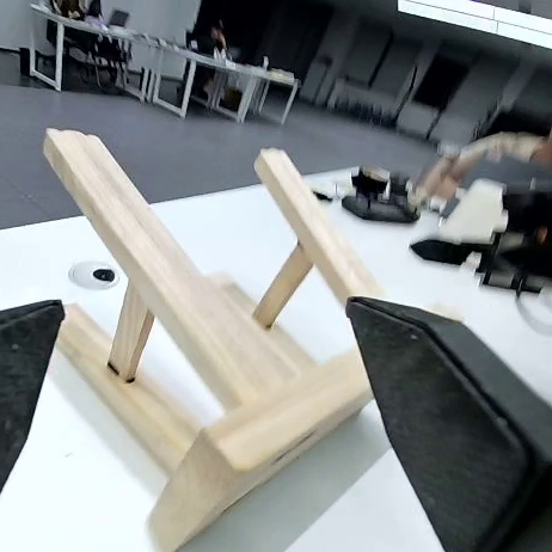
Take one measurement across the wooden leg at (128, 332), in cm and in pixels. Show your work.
Actual span ~ 2.3 cm
Endpoints: (117, 329), (147, 337)
Apparent span = sqrt((147 - 117)**2 + (337 - 329)**2) = 31 px
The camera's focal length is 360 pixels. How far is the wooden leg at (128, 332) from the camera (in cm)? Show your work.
Depth = focal length * actual span / apparent span = 360 * 2.3 / 31 = 26.7 cm
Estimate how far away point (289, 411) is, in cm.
17.2
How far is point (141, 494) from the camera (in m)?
0.230
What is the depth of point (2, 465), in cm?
7.6
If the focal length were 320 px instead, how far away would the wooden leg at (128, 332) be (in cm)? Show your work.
Depth = focal length * actual span / apparent span = 320 * 2.3 / 31 = 23.7 cm
